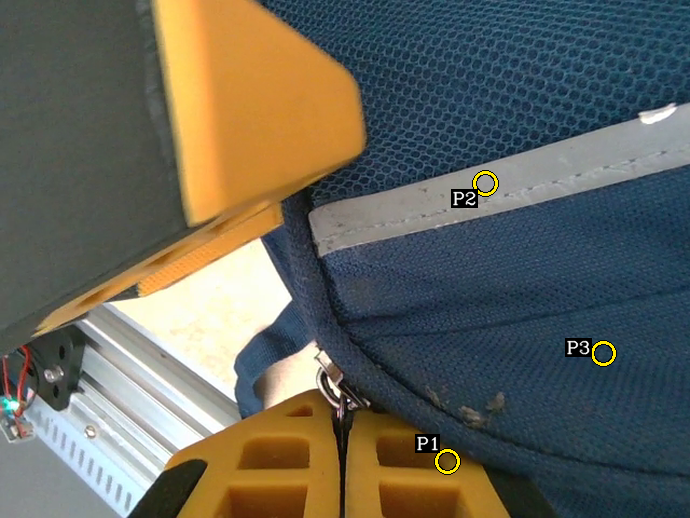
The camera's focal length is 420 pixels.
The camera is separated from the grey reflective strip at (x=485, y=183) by 8.8 centimeters.
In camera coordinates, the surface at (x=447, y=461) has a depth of 6.4 centimeters.
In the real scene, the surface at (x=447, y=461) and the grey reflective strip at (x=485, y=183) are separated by 5.4 centimeters, point to point.
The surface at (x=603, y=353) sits 8.6 centimeters from the camera.
